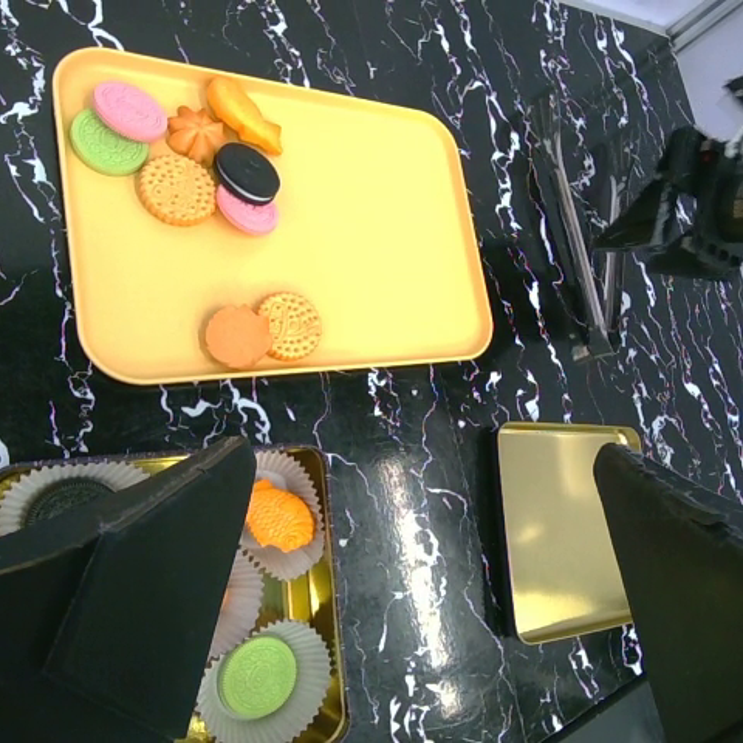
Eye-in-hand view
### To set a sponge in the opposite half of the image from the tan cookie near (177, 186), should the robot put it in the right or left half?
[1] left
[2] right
2

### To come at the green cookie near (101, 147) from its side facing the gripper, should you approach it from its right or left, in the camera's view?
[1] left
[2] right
2

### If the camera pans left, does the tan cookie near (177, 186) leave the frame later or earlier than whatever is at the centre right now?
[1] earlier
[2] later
2

